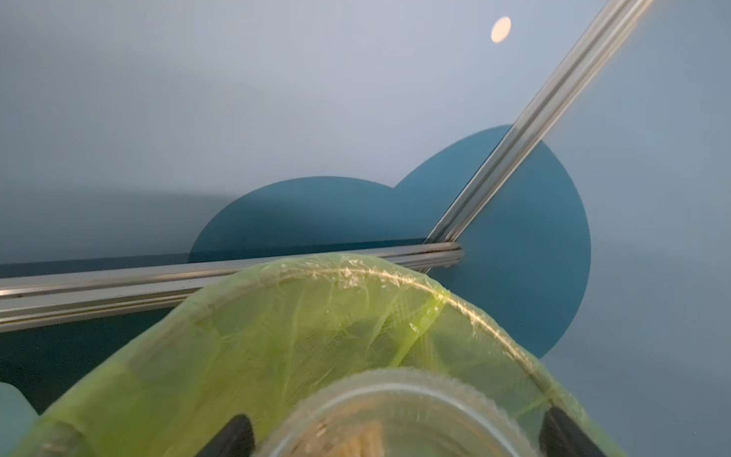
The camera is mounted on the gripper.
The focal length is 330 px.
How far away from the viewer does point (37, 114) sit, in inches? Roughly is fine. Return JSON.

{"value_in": 9}

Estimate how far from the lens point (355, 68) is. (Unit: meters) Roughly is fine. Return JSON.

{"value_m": 0.30}

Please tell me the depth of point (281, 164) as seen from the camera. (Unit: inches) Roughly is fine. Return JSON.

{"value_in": 14}

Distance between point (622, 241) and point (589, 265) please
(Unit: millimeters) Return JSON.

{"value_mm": 47}

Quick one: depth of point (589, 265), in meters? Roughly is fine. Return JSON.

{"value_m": 0.40}

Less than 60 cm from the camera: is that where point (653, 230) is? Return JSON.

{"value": true}

